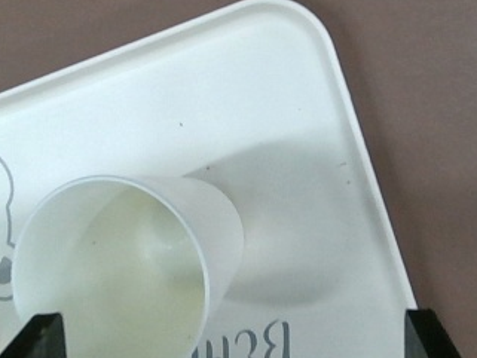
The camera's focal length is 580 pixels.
(1) Which side of the cup seen at (135, 257) would you tap to send it away from the middle of the picture, left or right?
(A) right (B) left
Solution: A
(2) After spinning the image a full circle, would the cup seen at (135, 257) lie right or left of centre?
(A) right (B) left
Solution: B
